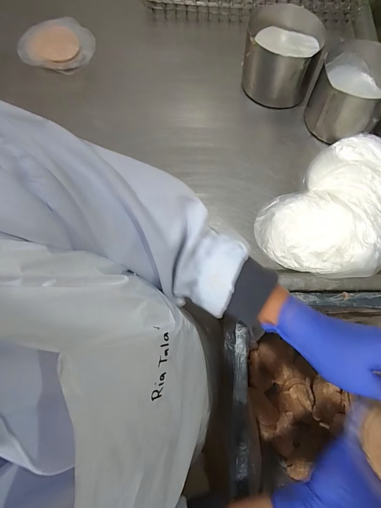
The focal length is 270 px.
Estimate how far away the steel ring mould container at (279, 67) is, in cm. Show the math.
Opposite edges: (283, 4), (283, 109)
Actual span ≈ 20.8 cm
Apparent span = 109 - 4 = 105 px
Depth = focal length * actual span / apparent span = 270 * 20.8 / 105 = 53.5 cm
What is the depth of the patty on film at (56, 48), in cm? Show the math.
Opposite edges: (17, 46), (96, 46)
Actual span ≈ 16.9 cm
Apparent span = 96 - 17 = 79 px
Depth = focal length * actual span / apparent span = 270 * 16.9 / 79 = 57.8 cm
